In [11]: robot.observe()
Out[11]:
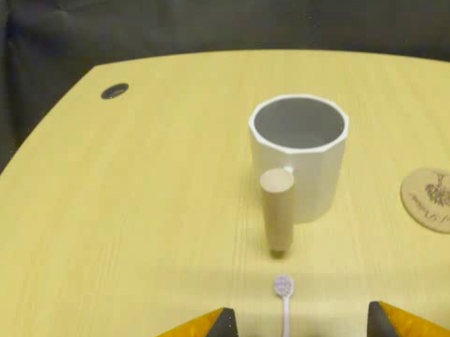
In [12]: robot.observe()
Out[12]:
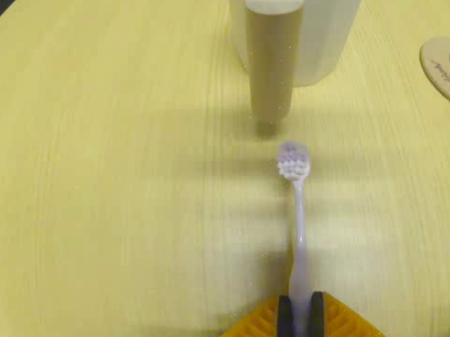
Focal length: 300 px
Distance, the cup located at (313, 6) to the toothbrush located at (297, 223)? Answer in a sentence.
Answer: Going straight from the cup located at (313, 6) to the toothbrush located at (297, 223) covers 0.133 meters.
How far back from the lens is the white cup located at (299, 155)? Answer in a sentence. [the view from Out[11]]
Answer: From where the picture was taken, the white cup located at (299, 155) is about 0.206 meters away.
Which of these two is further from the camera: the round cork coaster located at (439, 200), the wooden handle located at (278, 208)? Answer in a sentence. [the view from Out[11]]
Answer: In terms of distance to the camera, between the round cork coaster located at (439, 200) and the wooden handle located at (278, 208) the larger belongs to the round cork coaster.
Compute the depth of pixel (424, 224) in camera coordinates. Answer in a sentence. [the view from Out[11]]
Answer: The depth of pixel (424, 224) is 0.242 meters.
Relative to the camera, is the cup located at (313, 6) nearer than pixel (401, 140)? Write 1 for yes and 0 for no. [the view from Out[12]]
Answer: 1
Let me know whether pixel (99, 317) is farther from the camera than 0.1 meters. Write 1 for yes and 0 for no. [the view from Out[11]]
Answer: 1
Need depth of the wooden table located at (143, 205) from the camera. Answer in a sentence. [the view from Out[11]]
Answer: In camera coordinates, the wooden table located at (143, 205) has a depth of 0.321 meters.
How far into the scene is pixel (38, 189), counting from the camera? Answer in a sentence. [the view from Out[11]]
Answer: The camera is separated from pixel (38, 189) by 0.387 meters.
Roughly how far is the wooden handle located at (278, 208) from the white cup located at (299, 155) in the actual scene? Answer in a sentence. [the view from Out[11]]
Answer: The direct distance between the wooden handle located at (278, 208) and the white cup located at (299, 155) works out to 0.046 meters.
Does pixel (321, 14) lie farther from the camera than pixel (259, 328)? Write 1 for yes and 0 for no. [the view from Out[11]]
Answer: 1
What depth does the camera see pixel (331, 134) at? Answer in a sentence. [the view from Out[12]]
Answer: From the lens, pixel (331, 134) is about 0.181 meters away.
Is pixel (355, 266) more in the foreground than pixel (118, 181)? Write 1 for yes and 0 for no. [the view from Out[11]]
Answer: 1
